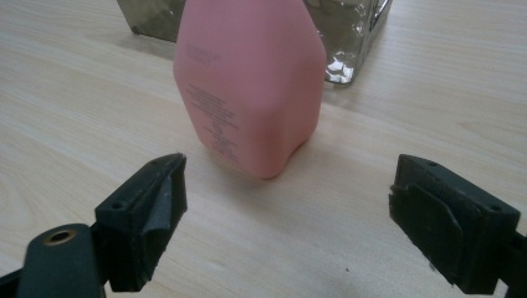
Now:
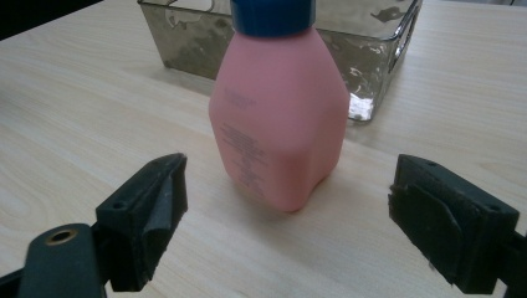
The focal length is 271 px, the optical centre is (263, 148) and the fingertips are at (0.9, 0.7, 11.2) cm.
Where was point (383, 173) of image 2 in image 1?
[364, 136]
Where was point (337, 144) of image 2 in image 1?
[314, 106]
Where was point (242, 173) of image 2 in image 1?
[215, 139]
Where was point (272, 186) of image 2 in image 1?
[246, 152]
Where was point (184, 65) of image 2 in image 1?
[154, 30]
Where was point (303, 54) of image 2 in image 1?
out of view
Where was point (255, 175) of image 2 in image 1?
[228, 141]
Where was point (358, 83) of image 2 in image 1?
[338, 45]
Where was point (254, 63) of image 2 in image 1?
[216, 12]
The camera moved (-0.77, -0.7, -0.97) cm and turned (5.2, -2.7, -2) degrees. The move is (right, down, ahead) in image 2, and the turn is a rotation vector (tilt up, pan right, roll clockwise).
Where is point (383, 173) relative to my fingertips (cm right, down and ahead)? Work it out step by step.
Same point in image 1: (364, 136)
Lens distortion: small
With the camera's turn undone = (364, 136) rotated by (-5.2, 2.7, 2) degrees = (379, 164)
Disparity in y = 164 - 173 = -9 px, too small to triangulate
Estimated depth ≈ 20.0 cm
Right of the camera = (x - centre x) × depth / focal length = (383 - 263) × 20.0 / 271 = 8.9 cm
Down from the camera = (y - centre y) × depth / focal length = (173 - 148) × 20.0 / 271 = 1.8 cm
From the fingertips = (right, down, depth) - fingertips = (8.9, 1.8, 20.0) - (0.9, 0.7, 11.2) = (8.0, 1.1, 8.8) cm
Between the fingers? no
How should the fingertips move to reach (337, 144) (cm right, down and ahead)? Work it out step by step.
Same point in image 1: (314, 106)
Lens distortion: small, but the point shifts too little to triangulate reliably
Estimated depth ≈ 17.1 cm
Right of the camera = (x - centre x) × depth / focal length = (337 - 263) × 17.1 / 271 = 4.7 cm
Down from the camera = (y - centre y) × depth / focal length = (144 - 148) × 17.1 / 271 = -0.3 cm
From the fingertips = (right, down, depth) - fingertips = (4.7, -0.3, 17.1) - (0.9, 0.7, 11.2) = (3.8, -1.0, 5.9) cm
Between the fingers? no
